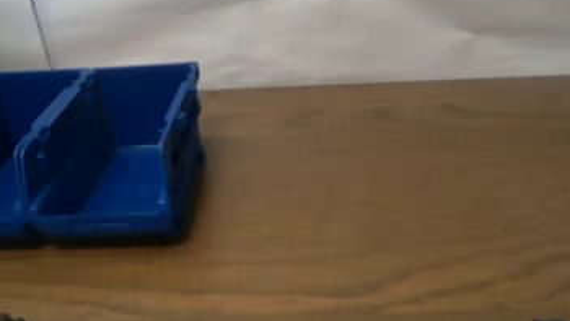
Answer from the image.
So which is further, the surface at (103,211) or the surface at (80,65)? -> That's the surface at (80,65).
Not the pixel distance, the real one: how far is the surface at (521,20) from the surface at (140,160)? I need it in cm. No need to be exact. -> The distance is about 42 centimetres.
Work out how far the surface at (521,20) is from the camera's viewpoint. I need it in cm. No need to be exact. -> 56 centimetres or so.
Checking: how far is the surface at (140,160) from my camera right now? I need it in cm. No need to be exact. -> Looks like 47 centimetres.
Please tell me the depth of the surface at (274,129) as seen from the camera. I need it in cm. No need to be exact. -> 53 centimetres or so.
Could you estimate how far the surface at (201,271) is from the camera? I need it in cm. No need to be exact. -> I'd estimate 36 centimetres.
